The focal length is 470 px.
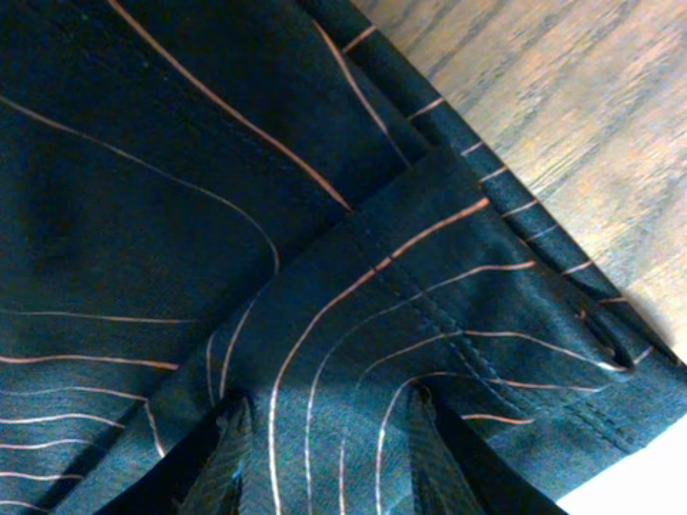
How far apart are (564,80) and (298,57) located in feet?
0.147

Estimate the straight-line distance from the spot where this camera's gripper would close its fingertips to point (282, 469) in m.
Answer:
0.020

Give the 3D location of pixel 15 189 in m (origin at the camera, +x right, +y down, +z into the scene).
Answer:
(-0.058, -0.012, 0.079)

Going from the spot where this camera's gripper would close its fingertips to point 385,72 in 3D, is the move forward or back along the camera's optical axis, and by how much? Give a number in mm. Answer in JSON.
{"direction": "back", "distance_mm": 20}

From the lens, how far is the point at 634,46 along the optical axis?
0.078 meters

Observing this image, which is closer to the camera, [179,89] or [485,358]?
[179,89]

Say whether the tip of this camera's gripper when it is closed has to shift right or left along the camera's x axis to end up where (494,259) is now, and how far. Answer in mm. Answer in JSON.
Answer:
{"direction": "right", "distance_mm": 32}

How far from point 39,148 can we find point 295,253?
48 mm

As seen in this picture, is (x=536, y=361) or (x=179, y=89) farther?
(x=536, y=361)

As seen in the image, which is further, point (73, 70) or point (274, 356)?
point (274, 356)

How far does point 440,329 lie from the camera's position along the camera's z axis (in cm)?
9.4

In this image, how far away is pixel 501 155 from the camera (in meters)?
0.083

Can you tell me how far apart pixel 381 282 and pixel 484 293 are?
20 mm

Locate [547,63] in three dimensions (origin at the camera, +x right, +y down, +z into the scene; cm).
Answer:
(3.4, -3.2, 7.7)

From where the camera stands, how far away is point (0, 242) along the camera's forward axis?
0.082 metres

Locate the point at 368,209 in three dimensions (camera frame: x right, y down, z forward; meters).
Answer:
(0.004, -0.009, 0.084)

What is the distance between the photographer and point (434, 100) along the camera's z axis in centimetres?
7.7

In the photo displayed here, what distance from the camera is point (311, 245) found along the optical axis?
8.7cm

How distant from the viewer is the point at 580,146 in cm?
8.3

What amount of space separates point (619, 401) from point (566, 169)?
0.055m

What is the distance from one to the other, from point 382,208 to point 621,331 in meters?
0.057

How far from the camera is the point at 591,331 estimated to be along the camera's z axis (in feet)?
0.312

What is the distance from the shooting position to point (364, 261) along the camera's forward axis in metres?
0.087

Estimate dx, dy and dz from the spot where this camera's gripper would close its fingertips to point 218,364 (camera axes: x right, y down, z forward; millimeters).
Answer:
(-22, -12, 0)
